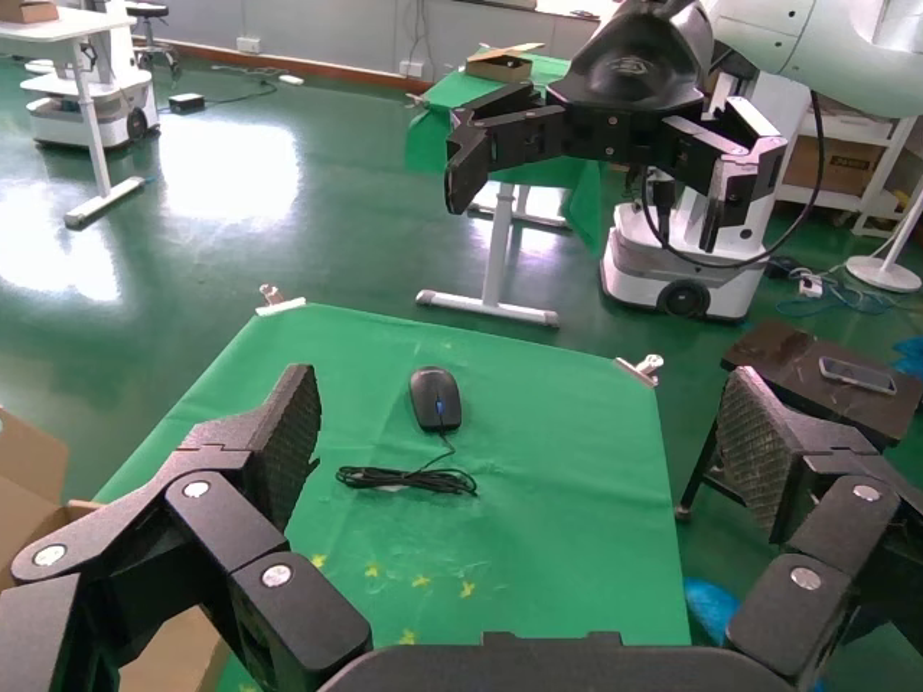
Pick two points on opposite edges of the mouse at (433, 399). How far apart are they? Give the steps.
Real span ≈ 5.8 cm
Opposite edges: (412, 403), (459, 395)
Apparent span = √((459 − 412)² + (403 − 395)²) = 48 px
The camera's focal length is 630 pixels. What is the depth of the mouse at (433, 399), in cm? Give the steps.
Distance = focal length × real span / apparent span = 630 × 5.8 / 48 = 76.1 cm
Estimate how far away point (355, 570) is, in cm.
58.3
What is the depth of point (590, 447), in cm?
74.7
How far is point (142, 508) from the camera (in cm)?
10.2
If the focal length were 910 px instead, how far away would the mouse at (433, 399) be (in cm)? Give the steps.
Distance = focal length × real span / apparent span = 910 × 5.8 / 48 = 110.0 cm
